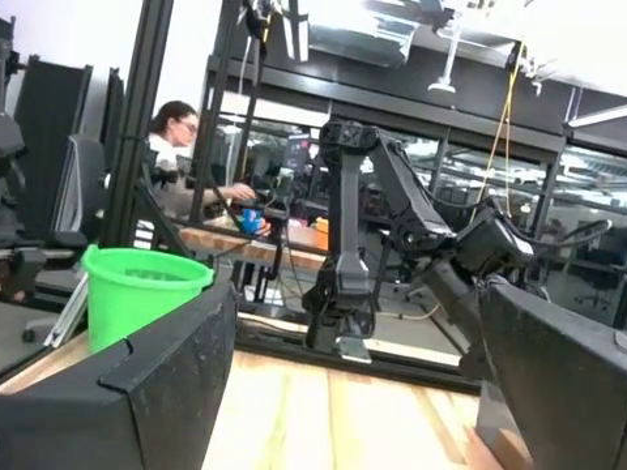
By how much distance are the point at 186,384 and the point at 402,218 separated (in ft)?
1.727

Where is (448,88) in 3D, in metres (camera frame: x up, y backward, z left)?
(1.526, -4.357, -1.407)

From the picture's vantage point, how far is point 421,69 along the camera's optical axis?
4339 millimetres

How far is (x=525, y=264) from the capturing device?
1.600 ft

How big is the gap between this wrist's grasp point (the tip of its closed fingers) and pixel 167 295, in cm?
45.8

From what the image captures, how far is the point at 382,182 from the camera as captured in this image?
0.629 m

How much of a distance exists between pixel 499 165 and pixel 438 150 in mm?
756

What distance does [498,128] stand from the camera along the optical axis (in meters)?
4.589

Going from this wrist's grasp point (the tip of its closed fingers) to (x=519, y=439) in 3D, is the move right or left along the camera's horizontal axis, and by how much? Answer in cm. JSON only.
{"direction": "right", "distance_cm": 23.1}

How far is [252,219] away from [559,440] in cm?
186.1

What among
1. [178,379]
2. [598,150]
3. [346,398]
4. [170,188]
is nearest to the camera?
[178,379]

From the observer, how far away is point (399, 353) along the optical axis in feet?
2.623

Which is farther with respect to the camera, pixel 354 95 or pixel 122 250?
pixel 354 95

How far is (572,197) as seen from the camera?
4.835m

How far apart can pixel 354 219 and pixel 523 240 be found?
270mm

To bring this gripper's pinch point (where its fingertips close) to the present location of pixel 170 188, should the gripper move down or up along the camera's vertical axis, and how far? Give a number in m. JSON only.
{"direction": "up", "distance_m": 0.248}

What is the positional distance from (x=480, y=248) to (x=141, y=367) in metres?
0.496

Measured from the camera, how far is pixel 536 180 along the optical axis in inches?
187.71

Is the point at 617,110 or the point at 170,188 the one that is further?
the point at 617,110

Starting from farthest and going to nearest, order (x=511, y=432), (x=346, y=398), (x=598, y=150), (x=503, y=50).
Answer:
1. (x=598, y=150)
2. (x=503, y=50)
3. (x=346, y=398)
4. (x=511, y=432)

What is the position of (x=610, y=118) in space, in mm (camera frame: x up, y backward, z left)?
(1311, -4624, -3337)

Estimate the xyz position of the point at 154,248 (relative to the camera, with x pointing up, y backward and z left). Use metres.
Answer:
(-0.022, -0.686, 0.253)

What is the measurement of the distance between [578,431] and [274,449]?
44.2 centimetres

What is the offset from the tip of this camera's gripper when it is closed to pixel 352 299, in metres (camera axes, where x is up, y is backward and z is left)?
(-0.085, -0.565, -0.048)

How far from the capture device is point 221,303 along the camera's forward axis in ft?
0.305

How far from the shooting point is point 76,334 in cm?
62.2
